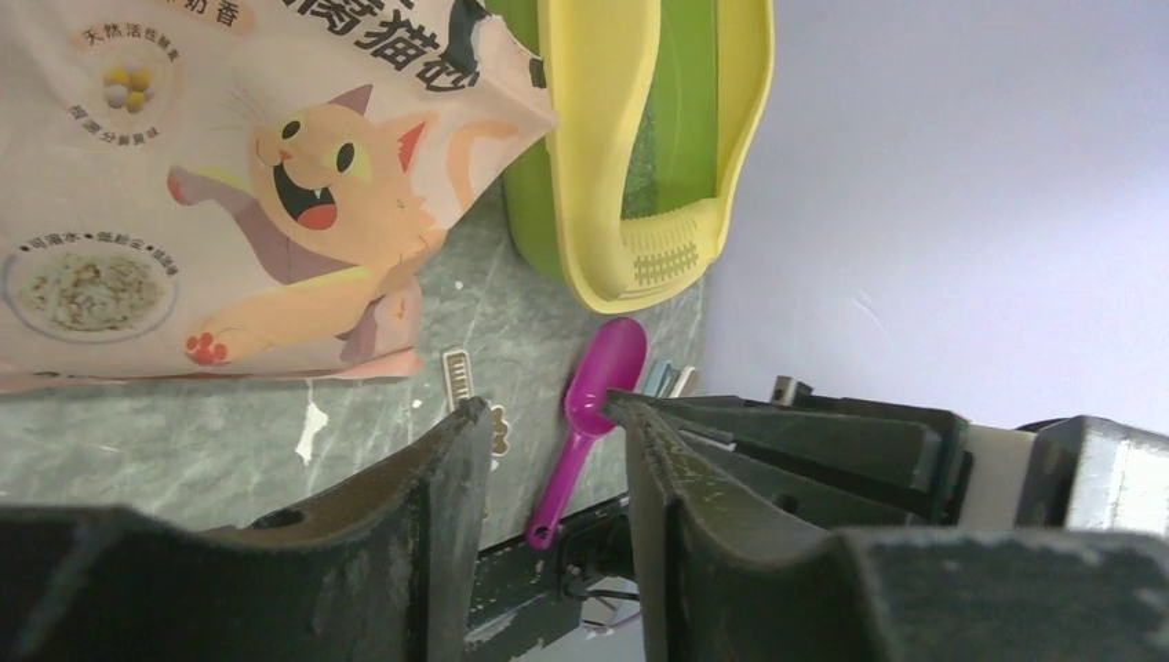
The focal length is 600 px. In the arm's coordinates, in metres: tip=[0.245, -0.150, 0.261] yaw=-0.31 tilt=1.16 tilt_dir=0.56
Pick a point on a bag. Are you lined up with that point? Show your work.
Bag: at (257, 145)
Going straight down, the gripper lands at: (207, 344)
Gap right in the image ≈ 0.004 m
Gap up in the image ≈ 0.080 m
Image right, in the arm's axes = (cos(yaw), sin(yaw)) = (cos(-0.31), sin(-0.31)) = (0.952, -0.305)
Image up, in the arm's axes = (-sin(yaw), cos(yaw)) = (0.305, 0.952)
Move = gap right × image right + gap up × image up = 0.004 × (0.952, -0.305) + 0.080 × (0.305, 0.952) = (0.028, 0.075) m
Target = tip + move = (0.245, -0.150) + (0.028, 0.075) = (0.273, -0.075) m
Length of the move = √(0.028² + 0.075²) = 0.080 m
Lined up (within 0.02 m)? 0.080 ≥ 0.02, so no
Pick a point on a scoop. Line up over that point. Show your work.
Scoop: at (615, 357)
Going straight down, the gripper lands at: (207, 344)
Gap right in the image ≈ 0.374 m
Gap up in the image ≈ -0.052 m
Image right, in the arm's axes = (cos(yaw), sin(yaw)) = (cos(-0.31), sin(-0.31)) = (0.952, -0.305)
Image up, in the arm's axes = (-sin(yaw), cos(yaw)) = (0.305, 0.952)
Move = gap right × image right + gap up × image up = 0.374 × (0.952, -0.305) + (-0.052) × (0.305, 0.952) = (0.340, -0.164) m
Target = tip + move = (0.245, -0.150) + (0.340, -0.164) = (0.585, -0.314) m
Length of the move = √(0.340² + (-0.164)²) = 0.377 m
Lined up before moving (within 0.02 m)? 0.377 ≥ 0.02, so no
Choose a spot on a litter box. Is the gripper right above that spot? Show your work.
Litter box: at (619, 189)
Going straight down, the gripper lands at: (207, 344)
Gap right in the image ≈ 0.256 m
Gap up in the image ≈ 0.089 m
Image right, in the arm's axes = (cos(yaw), sin(yaw)) = (cos(-0.31), sin(-0.31)) = (0.952, -0.305)
Image up, in the arm's axes = (-sin(yaw), cos(yaw)) = (0.305, 0.952)
Move = gap right × image right + gap up × image up = 0.256 × (0.952, -0.305) + 0.089 × (0.305, 0.952) = (0.271, 0.007) m
Target = tip + move = (0.245, -0.150) + (0.271, 0.007) = (0.516, -0.143) m
Length of the move = √(0.271² + 0.007²) = 0.271 m
Lined up (within 0.02 m)? 0.271 ≥ 0.02, so no
